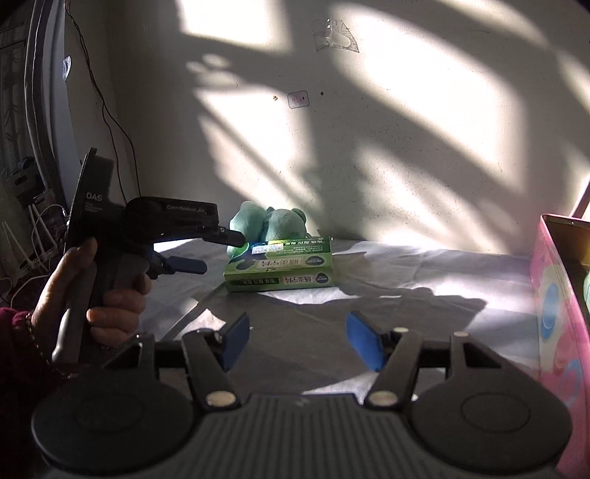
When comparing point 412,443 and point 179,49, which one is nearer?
point 412,443

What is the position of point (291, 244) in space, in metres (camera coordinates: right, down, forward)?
(-0.014, -0.013, 0.351)

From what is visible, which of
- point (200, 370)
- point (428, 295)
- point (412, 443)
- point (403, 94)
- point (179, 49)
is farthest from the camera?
point (179, 49)

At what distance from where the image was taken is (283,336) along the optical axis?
240 mm

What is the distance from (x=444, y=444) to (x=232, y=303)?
28.2 centimetres

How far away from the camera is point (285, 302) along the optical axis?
0.29m

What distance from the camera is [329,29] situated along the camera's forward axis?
27.1cm

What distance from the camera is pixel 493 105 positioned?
227 millimetres

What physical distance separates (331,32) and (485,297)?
37.0 cm

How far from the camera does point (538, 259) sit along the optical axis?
213 millimetres

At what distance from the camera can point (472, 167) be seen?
27.9cm

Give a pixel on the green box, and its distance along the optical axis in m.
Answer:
[282,271], 0.298 m

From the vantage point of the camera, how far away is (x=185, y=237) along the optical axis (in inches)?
9.41

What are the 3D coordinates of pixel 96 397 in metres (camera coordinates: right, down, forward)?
(-0.050, 0.035, 0.046)

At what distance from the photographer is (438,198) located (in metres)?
0.32

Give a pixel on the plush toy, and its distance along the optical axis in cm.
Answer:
(267, 225), 37.6 cm

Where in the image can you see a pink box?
(561, 317)

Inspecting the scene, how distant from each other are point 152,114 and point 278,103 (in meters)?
0.36

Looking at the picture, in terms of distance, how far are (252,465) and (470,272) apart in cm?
31.6

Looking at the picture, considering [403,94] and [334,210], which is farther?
[334,210]
